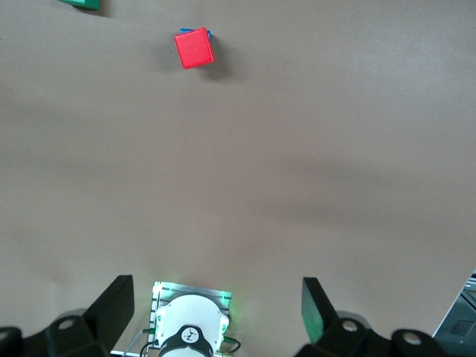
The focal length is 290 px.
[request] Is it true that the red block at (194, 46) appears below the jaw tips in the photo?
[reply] no
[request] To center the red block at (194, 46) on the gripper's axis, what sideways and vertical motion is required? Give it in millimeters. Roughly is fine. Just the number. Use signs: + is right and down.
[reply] (-56, -231)
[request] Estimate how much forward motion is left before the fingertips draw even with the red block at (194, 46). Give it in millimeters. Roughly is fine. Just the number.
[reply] 307
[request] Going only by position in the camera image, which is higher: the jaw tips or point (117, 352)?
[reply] the jaw tips
